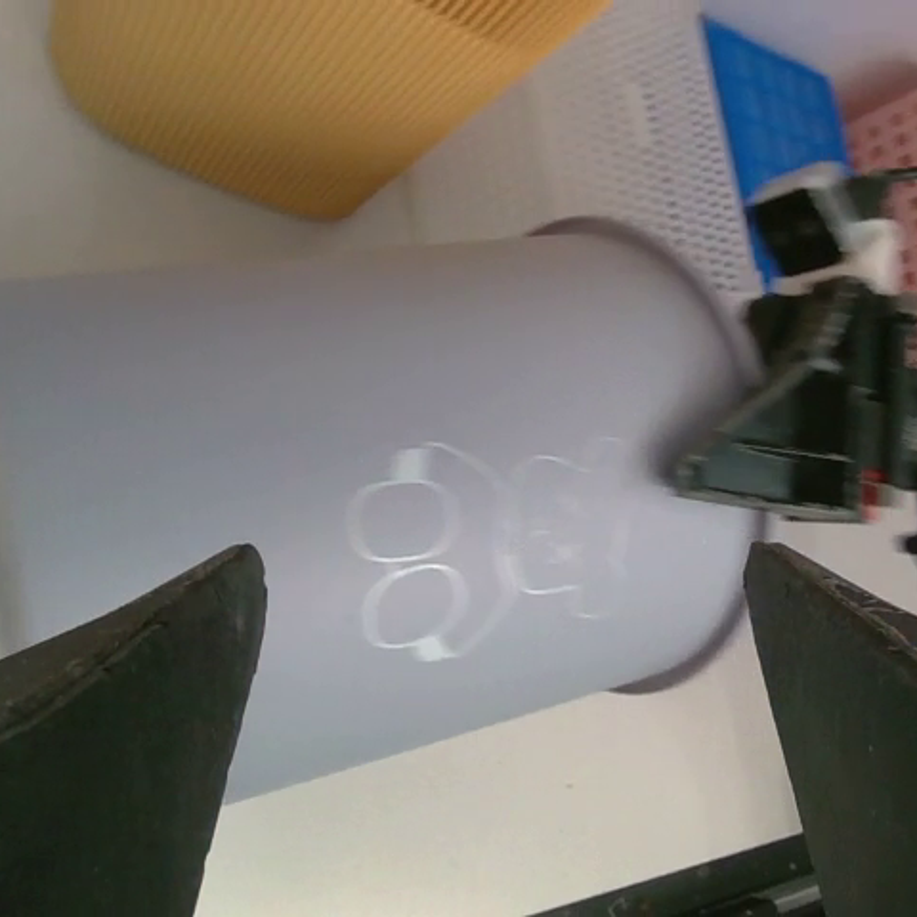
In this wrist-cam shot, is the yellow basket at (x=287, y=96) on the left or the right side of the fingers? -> left
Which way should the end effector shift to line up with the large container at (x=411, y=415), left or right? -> left
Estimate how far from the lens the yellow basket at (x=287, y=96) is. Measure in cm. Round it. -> 40 cm
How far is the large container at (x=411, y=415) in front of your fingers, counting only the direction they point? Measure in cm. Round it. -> 10 cm
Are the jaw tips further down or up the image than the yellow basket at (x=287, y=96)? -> down
